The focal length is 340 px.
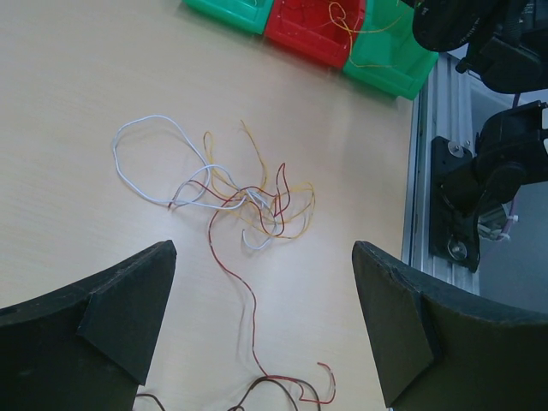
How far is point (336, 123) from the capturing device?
46.3cm

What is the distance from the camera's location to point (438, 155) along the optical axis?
49.5cm

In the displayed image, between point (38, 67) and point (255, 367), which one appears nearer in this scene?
point (255, 367)

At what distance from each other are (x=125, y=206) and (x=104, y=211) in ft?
0.063

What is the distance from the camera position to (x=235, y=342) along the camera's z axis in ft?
1.019

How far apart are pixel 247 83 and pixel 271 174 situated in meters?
0.135

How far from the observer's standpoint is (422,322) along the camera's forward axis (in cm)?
8.0

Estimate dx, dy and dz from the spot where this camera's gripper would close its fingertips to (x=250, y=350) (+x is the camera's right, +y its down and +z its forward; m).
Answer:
(-0.018, 0.115, 0.162)

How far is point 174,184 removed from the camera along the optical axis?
0.351 metres

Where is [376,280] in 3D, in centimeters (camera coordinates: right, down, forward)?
(3.5, 2.4, 11.6)

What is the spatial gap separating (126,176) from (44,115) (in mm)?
104

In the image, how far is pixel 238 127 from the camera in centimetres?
40.7

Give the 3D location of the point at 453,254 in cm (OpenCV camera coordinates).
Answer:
(22.7, 5.7, 42.7)

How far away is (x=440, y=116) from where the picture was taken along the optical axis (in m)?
0.548

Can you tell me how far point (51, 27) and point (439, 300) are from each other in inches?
18.76

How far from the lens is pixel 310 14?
1.742 feet

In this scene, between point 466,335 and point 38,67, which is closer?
point 466,335

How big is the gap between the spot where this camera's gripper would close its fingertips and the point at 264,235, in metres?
0.213

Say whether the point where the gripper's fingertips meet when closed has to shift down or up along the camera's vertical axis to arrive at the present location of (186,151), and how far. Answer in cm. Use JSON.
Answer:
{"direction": "up", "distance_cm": 8.1}

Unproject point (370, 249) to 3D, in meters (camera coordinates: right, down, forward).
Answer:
(0.035, 0.015, 0.127)

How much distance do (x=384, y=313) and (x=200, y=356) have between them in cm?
23.5

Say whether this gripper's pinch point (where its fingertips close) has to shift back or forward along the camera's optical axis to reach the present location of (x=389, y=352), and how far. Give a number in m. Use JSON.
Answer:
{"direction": "back", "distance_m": 0.045}

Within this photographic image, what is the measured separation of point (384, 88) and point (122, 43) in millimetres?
362

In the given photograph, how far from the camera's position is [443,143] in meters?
0.510

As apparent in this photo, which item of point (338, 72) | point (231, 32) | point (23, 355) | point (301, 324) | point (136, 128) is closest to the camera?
point (23, 355)

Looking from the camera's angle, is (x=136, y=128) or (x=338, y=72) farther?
(x=338, y=72)

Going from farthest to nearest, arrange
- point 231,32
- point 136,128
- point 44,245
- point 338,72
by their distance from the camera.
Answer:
1. point 338,72
2. point 231,32
3. point 136,128
4. point 44,245
